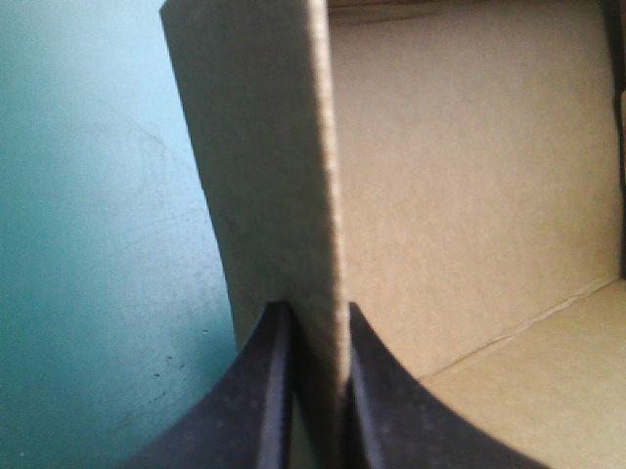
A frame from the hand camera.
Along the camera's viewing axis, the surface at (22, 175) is 0.36 m out.
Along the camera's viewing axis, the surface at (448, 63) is 0.21 m out.
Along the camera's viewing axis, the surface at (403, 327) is 0.21 m out.
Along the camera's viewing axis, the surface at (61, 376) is 0.31 m out.
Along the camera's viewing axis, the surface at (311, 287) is 0.10 m out.
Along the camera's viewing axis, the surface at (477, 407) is 0.21 m out.
